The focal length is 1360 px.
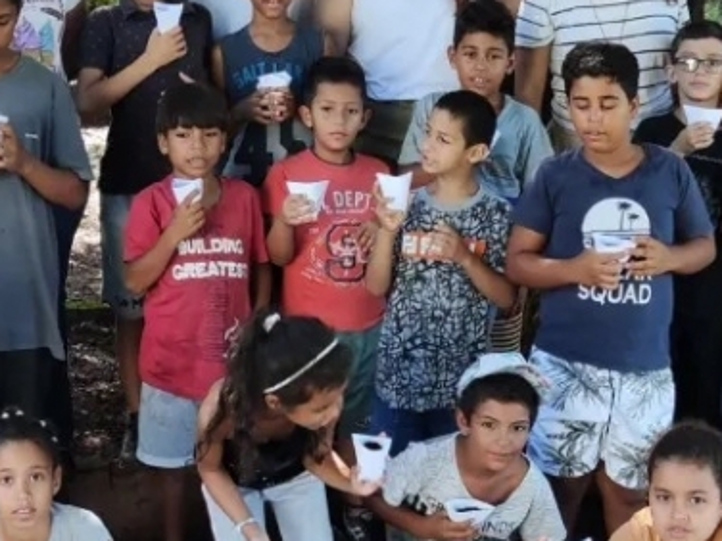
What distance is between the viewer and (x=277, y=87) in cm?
427

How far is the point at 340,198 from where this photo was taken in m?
4.19

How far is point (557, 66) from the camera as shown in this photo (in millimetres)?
4568

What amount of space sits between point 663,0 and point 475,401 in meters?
1.69

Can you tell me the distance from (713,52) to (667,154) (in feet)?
1.53

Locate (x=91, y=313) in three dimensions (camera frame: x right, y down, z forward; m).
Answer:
(-1.27, 0.20, 6.44)

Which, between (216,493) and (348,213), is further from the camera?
(348,213)

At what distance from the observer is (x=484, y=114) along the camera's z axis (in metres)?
4.02

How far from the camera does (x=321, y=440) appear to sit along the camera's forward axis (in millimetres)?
3551

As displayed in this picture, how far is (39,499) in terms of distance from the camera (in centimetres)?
347

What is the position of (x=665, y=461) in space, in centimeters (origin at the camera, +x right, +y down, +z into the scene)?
(73, 46, 327)

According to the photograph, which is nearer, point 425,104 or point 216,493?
point 216,493

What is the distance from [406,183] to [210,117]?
2.17 feet

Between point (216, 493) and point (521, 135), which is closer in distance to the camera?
point (216, 493)

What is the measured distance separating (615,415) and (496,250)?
62cm

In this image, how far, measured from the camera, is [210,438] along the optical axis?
347 centimetres

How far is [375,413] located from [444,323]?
1.27 feet

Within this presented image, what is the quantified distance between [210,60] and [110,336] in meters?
2.13

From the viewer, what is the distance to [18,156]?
3.81 meters

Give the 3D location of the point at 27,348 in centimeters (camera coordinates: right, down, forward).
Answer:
(-98, 23, 404)

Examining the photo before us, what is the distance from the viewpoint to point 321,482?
3.65 meters
